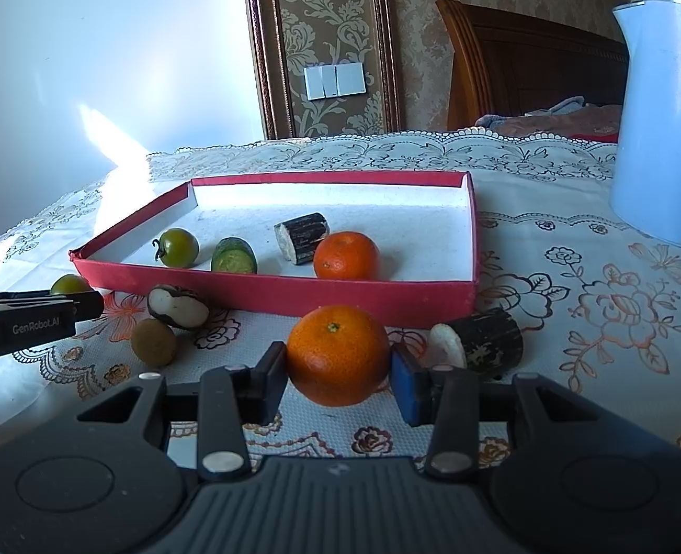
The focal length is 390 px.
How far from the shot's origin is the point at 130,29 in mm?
717

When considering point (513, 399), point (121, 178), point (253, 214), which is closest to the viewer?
point (513, 399)

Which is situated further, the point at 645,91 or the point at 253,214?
the point at 253,214

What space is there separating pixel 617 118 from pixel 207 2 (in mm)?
1537

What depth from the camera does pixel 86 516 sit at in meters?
0.039

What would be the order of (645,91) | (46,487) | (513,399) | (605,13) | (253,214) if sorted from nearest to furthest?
(46,487), (513,399), (645,91), (253,214), (605,13)

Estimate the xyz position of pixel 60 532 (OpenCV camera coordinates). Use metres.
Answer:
(-0.038, 0.036, 0.034)

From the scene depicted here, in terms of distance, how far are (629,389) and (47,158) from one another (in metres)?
1.148

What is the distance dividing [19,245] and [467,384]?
60.5 cm

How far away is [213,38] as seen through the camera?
0.806 metres

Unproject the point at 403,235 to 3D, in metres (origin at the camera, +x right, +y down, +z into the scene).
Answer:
(0.052, -0.033, 0.316)

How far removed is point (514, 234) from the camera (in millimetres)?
302

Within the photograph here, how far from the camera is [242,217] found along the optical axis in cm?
39.6

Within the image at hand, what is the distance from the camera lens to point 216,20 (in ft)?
2.576

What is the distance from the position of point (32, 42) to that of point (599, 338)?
119.1cm

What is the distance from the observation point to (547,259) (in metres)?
0.262

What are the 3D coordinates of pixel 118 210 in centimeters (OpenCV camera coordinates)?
(-31.1, -8.9, 47.8)

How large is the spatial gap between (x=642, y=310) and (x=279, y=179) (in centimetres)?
35.4

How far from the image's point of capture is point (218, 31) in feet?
2.626

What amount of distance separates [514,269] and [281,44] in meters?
0.865

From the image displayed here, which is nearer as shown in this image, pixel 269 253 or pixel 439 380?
pixel 439 380

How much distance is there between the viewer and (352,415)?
0.174 m

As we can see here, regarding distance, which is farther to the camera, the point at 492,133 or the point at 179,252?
the point at 492,133
